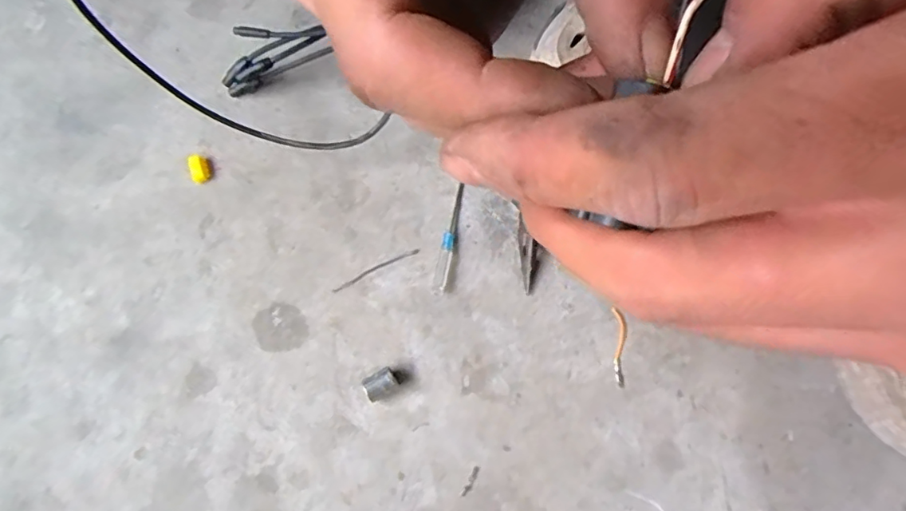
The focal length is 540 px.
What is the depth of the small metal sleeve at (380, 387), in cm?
41.2
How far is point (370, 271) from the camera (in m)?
0.441
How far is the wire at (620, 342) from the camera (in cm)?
42.7
